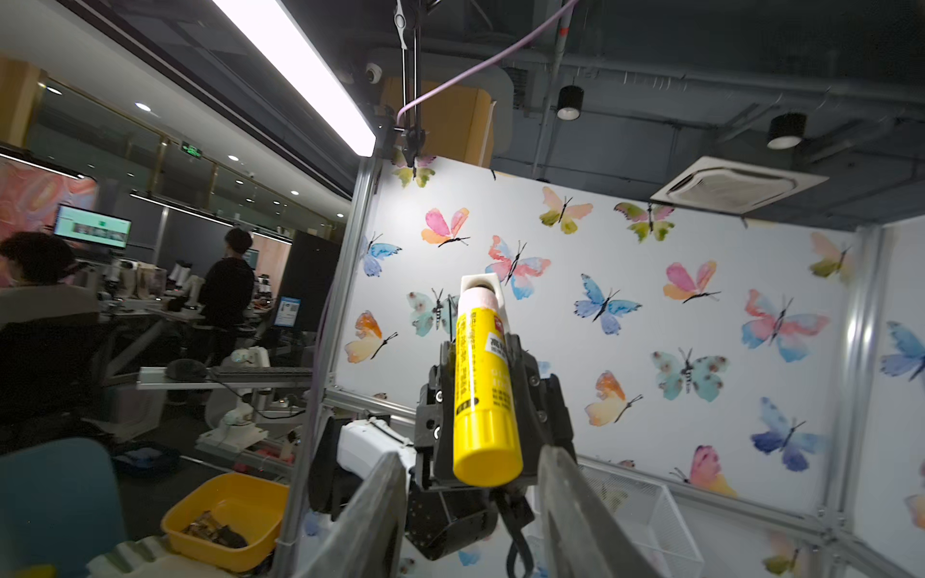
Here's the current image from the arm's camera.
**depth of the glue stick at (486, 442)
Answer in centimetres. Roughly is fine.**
11 cm from the camera.

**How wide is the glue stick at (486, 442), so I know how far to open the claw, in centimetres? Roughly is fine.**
It's about 2 cm across.

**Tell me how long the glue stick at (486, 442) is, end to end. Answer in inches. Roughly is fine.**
I'd guess 4 in.

